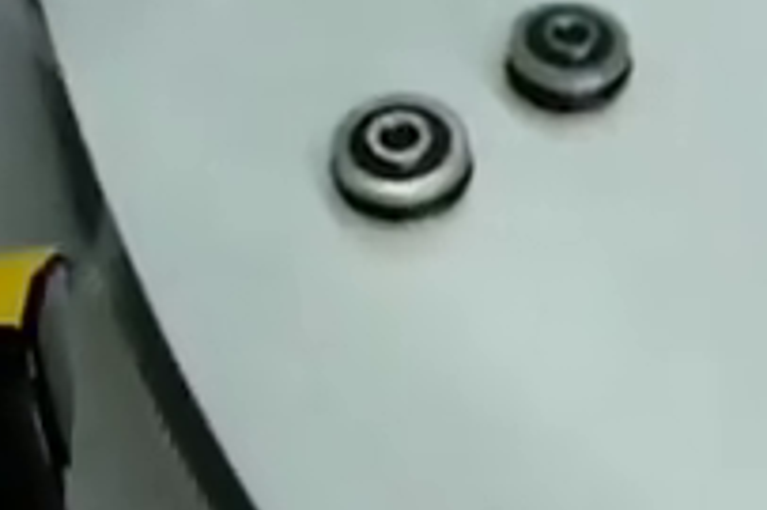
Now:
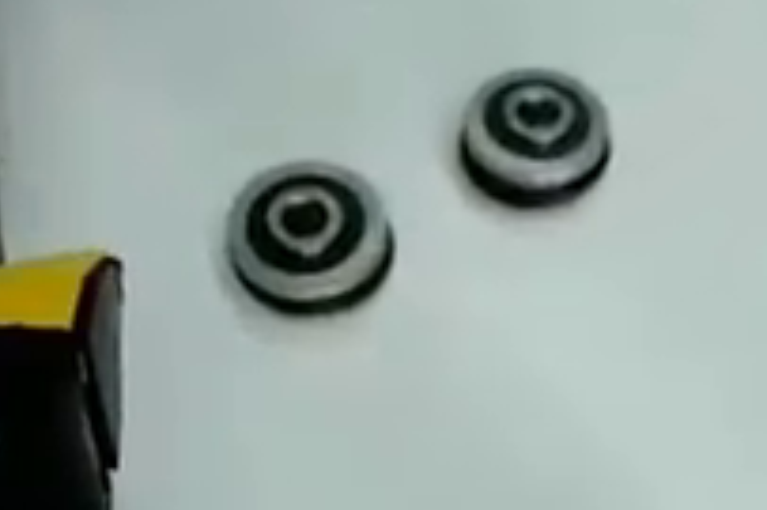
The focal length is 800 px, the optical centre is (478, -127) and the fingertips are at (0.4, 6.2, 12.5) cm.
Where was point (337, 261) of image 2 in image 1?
[431, 169]
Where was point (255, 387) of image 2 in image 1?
[372, 290]
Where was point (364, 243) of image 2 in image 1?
[452, 153]
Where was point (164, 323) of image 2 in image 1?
[278, 242]
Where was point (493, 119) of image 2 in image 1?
[534, 42]
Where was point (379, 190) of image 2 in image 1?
[454, 109]
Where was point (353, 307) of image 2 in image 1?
[445, 211]
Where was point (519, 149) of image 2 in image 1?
[559, 64]
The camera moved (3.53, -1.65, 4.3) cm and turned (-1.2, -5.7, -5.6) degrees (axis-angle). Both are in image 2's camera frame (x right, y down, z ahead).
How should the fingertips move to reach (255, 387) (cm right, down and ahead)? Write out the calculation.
Same point in image 1: (372, 290)
Lens distortion: too large to triangulate
Depth ≈ 16.3 cm
Right of the camera ≈ -5.5 cm
Down from the camera ≈ 12.7 cm
Offset = (right, down, depth) − fingertips = (-5.5, 12.7, 16.3) − (0.4, 6.2, 12.5) = (-5.9, 6.5, 3.8) cm
Between the fingers? no
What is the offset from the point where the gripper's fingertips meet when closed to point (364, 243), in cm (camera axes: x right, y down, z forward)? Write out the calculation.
Same point in image 1: (452, 153)
Lens distortion: noticeable, but triangulation still works here
Without the rotation = (452, 153) rotated by (1.2, 5.7, 5.6) degrees = (505, 134)
Shift in x = 505 − 364 = 141 px
Pixels from centre = 505 − 478 = 27 px
Depth = (focal length × move right − pixels from centre × move ahead) / shift = (800 × 3.53 − 27 × 4.3) / 141 = (2824 − 116.1) / 141 = 2707.9 / 141 = 19.2 cm
Right of the camera ≈ -3.0 cm
Down from the camera ≈ 9.7 cm
Offset = (right, down, depth) − fingertips = (-3.0, 9.7, 19.2) − (0.4, 6.2, 12.5) = (-3.4, 3.5, 6.7) cm
Between the fingers? no
